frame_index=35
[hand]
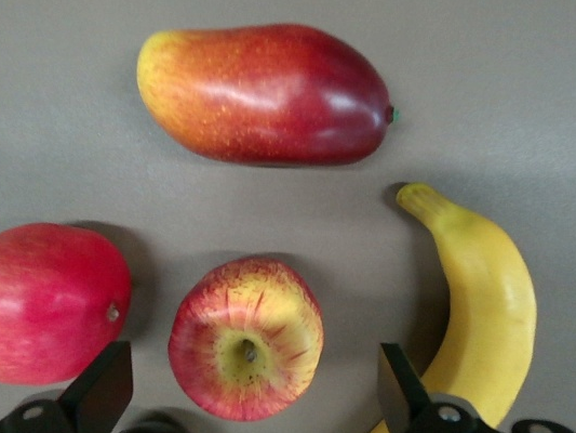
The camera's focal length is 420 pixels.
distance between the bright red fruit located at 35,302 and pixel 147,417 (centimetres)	12
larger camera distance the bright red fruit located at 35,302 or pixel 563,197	pixel 563,197
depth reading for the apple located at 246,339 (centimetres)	19
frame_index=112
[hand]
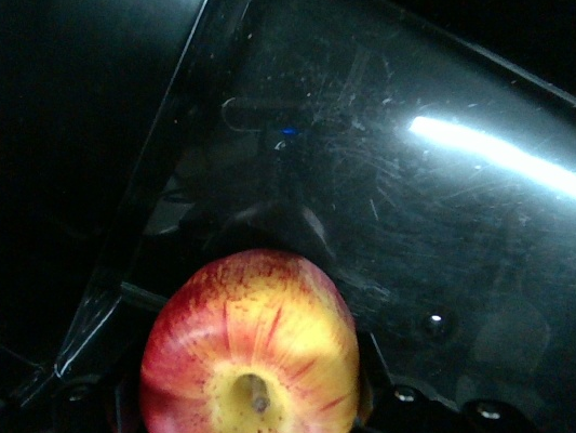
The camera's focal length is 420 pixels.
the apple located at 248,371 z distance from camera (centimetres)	12
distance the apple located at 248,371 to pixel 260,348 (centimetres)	1
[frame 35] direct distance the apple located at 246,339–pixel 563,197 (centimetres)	19
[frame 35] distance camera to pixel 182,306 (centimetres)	19
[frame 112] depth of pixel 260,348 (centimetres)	12
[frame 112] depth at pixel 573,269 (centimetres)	18
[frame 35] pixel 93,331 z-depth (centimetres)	19
